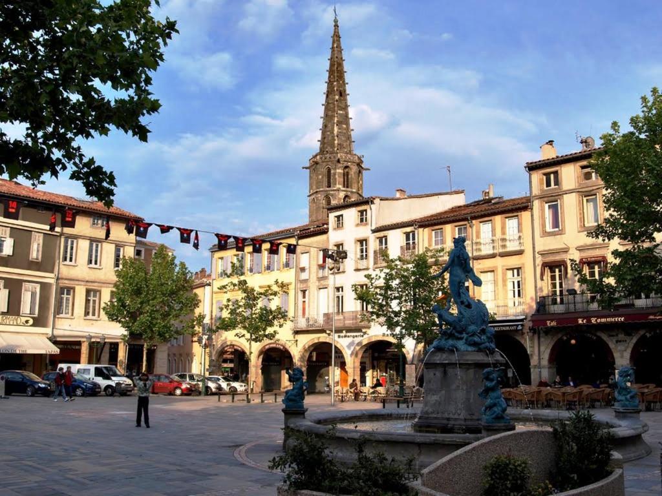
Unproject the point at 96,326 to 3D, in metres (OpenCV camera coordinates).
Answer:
(-16.44, 5.51, 47.72)

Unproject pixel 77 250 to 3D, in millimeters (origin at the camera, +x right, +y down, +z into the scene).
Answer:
(-17639, 157, 47281)

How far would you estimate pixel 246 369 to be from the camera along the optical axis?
55406mm

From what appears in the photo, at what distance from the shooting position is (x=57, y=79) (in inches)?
332

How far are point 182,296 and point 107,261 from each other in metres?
6.68

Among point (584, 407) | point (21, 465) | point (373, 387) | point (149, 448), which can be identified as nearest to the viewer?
point (21, 465)

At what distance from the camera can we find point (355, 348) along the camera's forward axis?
44.6m

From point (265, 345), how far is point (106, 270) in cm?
1268

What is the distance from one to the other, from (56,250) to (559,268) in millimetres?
32284

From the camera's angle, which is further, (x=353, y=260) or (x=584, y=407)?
(x=353, y=260)

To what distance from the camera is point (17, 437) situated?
53.3 feet

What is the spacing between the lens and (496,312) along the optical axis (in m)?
37.9

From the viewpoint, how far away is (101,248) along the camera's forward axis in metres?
48.8

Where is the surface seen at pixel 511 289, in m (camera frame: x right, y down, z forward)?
(10.16, 2.31, 38.25)

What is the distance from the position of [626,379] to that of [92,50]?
1343 cm

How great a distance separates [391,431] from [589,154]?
2542 centimetres

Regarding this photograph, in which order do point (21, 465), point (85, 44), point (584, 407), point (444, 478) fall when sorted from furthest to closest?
point (584, 407)
point (21, 465)
point (85, 44)
point (444, 478)

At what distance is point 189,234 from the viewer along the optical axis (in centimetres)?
2880

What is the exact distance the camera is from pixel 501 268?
1519 inches

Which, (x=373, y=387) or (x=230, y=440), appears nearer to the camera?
(x=230, y=440)

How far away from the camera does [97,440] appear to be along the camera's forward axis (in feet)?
52.9

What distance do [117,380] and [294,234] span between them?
1707 centimetres

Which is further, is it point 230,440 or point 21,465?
point 230,440
